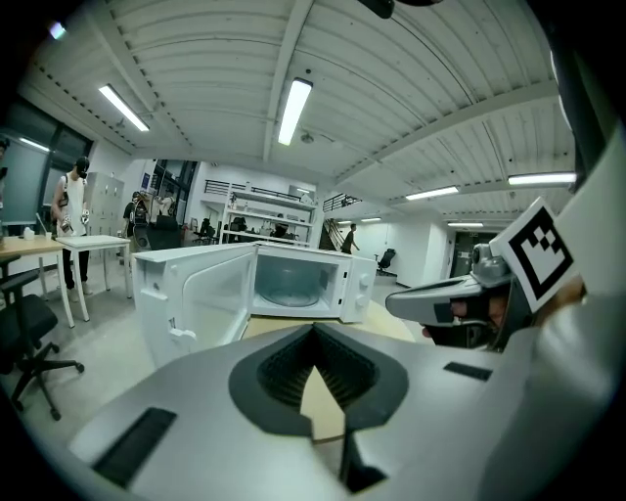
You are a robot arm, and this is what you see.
1. In this picture, how far from the camera is pixel [371, 275], in meters?
About 0.52 meters from the camera.
2. In this picture, how far from the camera is pixel [435, 202], in meters?
About 3.51 meters from the camera.
3. In this picture, how far from the camera is pixel [390, 324], in meters?
About 0.56 meters from the camera.
4. In this picture, how far from the camera is pixel [317, 125], in meters?
About 1.94 meters from the camera.
5. In this picture, how far from the camera is pixel [401, 171], in meters?
About 2.76 meters from the camera.
6. In this picture, how far from the camera is pixel [196, 155], in meters?
About 2.52 meters from the camera.
